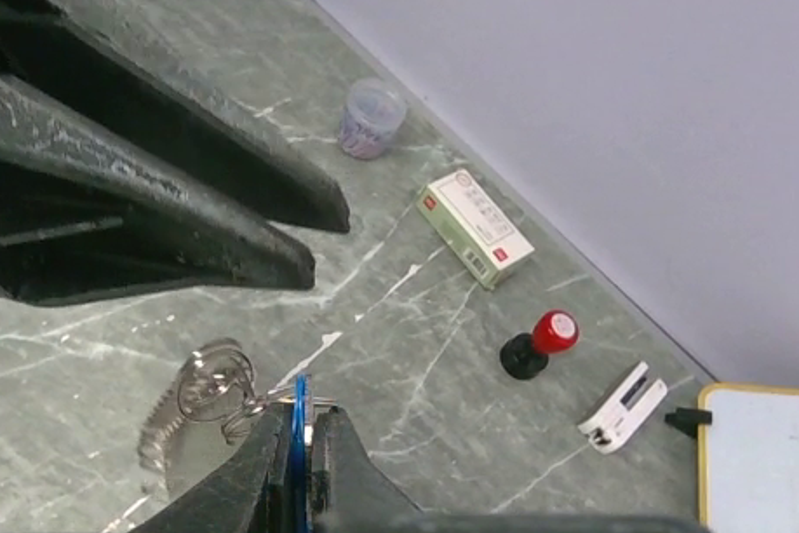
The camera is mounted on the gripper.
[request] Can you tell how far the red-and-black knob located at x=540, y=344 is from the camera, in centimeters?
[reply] 59.5 centimeters
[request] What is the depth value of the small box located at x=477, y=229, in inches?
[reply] 25.8 inches
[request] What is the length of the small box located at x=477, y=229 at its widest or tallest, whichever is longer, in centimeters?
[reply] 11.3 centimeters
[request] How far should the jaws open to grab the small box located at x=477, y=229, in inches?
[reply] 2.3 inches
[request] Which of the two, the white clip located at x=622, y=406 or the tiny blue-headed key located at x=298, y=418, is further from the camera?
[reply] the white clip
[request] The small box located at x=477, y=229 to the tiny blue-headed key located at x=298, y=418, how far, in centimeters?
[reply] 54.7 centimeters
